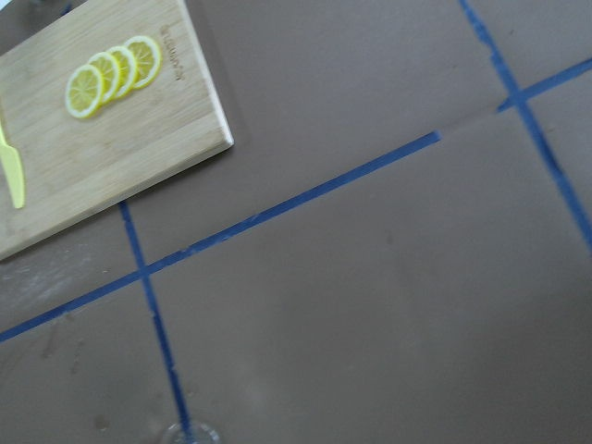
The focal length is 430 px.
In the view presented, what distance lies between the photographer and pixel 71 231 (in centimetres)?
48.7

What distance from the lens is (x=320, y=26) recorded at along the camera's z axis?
43.5cm

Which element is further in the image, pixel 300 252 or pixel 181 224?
pixel 181 224

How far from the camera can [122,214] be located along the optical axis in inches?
18.54

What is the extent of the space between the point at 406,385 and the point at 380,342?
4.1cm

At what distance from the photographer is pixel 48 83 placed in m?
0.504

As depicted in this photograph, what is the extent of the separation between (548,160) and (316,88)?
21.9 centimetres

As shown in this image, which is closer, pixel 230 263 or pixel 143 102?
pixel 230 263

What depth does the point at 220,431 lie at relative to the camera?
40.9 cm

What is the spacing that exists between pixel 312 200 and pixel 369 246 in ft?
0.233

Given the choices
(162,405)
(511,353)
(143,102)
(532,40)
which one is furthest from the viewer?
(143,102)

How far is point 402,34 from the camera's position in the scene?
1.346 feet

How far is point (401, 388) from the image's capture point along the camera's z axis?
0.371 m

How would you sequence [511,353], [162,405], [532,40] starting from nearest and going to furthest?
[511,353] → [532,40] → [162,405]

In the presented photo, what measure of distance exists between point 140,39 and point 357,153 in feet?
0.899

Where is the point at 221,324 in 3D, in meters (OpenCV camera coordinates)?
(-0.075, 0.103, 0.423)

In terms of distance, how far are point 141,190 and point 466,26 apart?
364 millimetres

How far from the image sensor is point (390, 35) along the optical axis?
413 mm

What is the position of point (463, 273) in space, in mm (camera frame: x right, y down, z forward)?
(144, 46, 369)

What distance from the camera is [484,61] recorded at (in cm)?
38.6

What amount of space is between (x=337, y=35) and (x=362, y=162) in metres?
0.134

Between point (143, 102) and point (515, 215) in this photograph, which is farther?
point (143, 102)

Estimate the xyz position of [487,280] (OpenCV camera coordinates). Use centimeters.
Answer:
(16.2, 5.1, 36.3)
